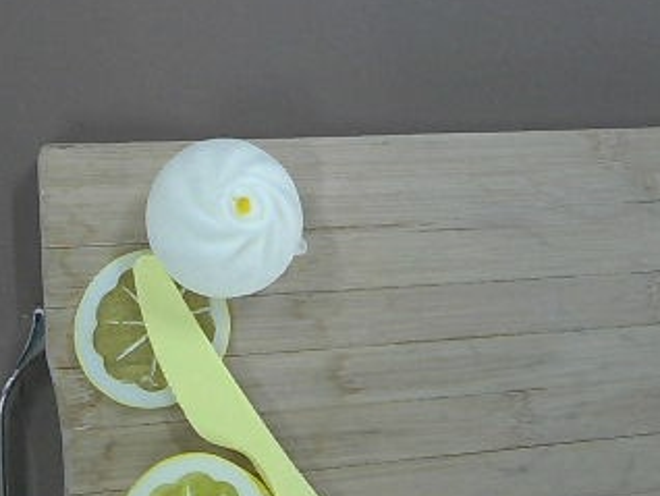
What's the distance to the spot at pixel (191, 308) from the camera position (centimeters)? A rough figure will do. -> 37
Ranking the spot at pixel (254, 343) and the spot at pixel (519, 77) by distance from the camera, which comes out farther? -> spot at pixel (519, 77)
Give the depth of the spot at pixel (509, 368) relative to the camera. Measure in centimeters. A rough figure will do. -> 41
